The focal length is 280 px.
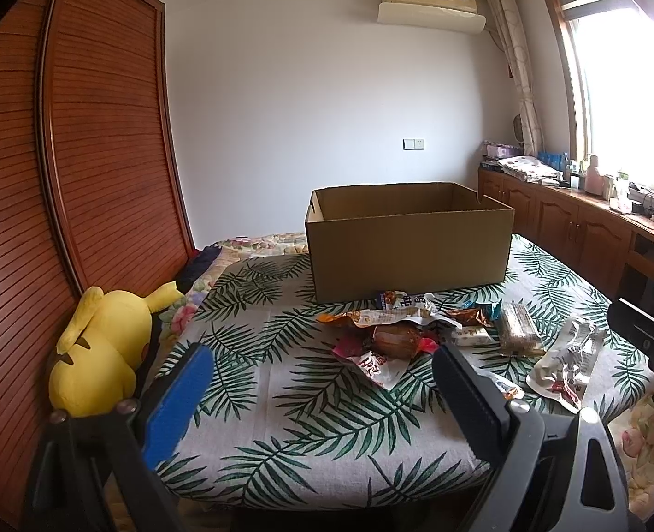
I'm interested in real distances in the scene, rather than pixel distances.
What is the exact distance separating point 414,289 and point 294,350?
0.638 ft

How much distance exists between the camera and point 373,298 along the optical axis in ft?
1.33

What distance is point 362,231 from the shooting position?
35.7 cm

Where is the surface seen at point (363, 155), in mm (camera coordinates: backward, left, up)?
(-2076, -288, 856)

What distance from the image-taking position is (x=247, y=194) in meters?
2.18

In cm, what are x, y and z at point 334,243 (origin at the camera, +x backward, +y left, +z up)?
(-36.5, -1.0, 2.9)

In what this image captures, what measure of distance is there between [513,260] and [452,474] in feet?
1.46

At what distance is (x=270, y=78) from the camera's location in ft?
5.86

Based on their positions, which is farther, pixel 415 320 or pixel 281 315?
pixel 281 315

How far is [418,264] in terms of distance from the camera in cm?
38.1

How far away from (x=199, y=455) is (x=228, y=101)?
2296 mm

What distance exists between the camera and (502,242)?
36.8cm

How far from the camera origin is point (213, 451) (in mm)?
194

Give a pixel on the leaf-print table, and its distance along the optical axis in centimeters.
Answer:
(289, 403), 25.0 centimeters

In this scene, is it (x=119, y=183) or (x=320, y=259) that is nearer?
(x=320, y=259)

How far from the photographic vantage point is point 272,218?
2269 mm

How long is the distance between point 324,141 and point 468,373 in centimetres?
217.6

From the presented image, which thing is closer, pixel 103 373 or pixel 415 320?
pixel 415 320
